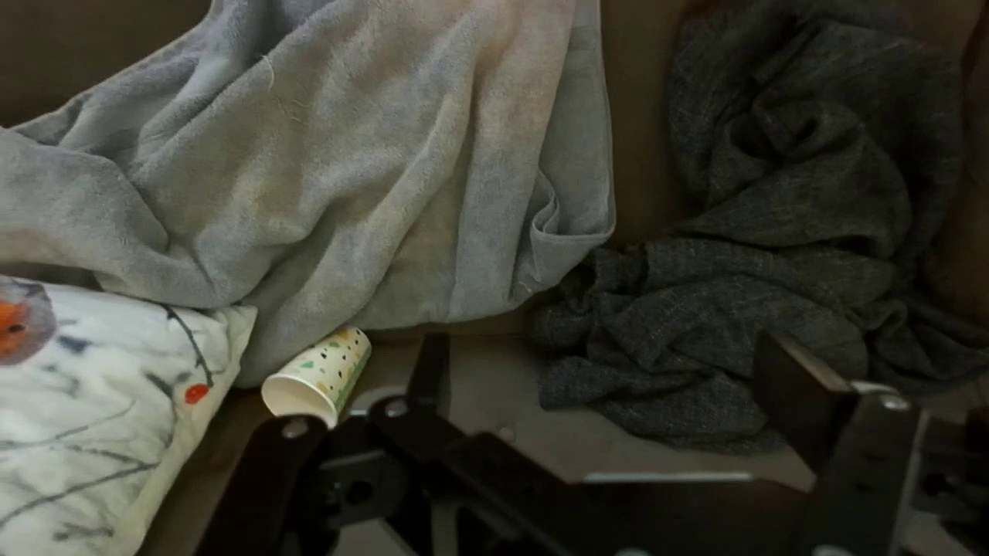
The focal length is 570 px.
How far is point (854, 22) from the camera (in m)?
0.576
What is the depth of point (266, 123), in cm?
54.4
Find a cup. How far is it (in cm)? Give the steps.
Pixel: (328, 371)
Opposite edges: (291, 359), (352, 389)
Size in the image = √((352 − 291)² + (389 − 359)²) = 68 px
Real size ≈ 7.3 cm
Depth = focal length × real size / size in the image = 570 × 7.3 / 68 = 61.2 cm
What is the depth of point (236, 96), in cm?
52.1
